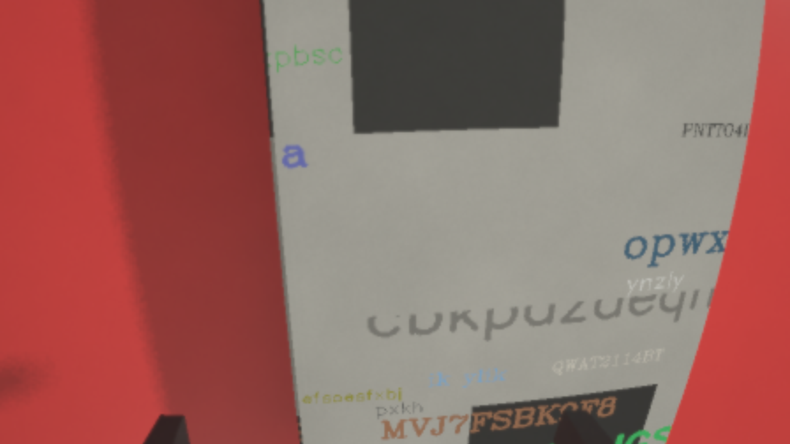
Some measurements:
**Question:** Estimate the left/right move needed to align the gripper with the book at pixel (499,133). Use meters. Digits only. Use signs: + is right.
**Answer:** 0.029

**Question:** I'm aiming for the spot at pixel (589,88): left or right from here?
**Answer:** right

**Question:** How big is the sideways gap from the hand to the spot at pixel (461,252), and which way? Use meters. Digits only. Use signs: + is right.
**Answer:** 0.023

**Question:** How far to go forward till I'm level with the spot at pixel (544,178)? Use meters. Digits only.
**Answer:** 0.049

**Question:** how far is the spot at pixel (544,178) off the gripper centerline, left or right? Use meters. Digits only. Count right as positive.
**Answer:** 0.041

